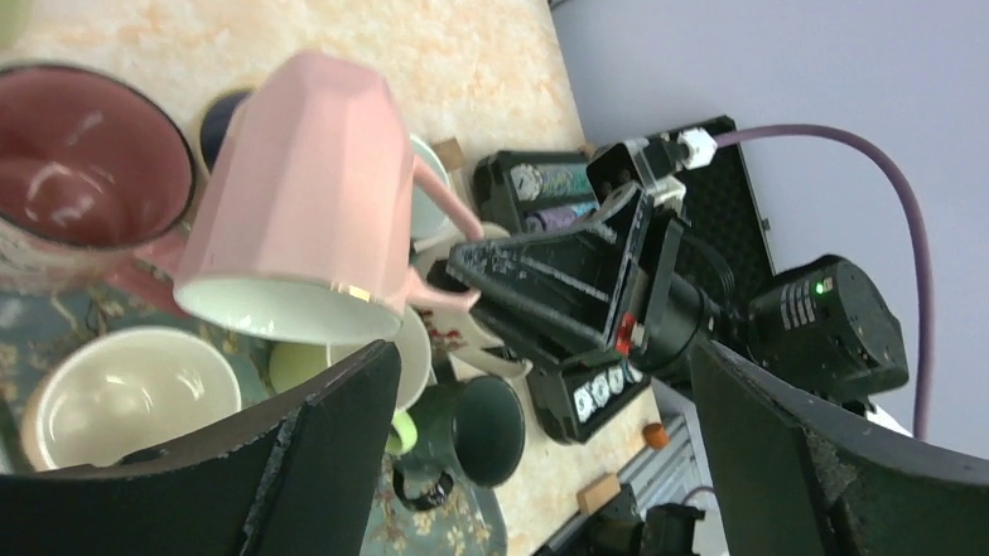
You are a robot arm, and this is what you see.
(1) Hit the light green mug seen at <299, 359> from its left side, as seen in the image: would it move toward the picture's middle?
Solution: Yes.
(2) To hold on to the light green mug seen at <299, 359> with a single half-width crop, which side should I cut away, left or right?
Solution: Right.
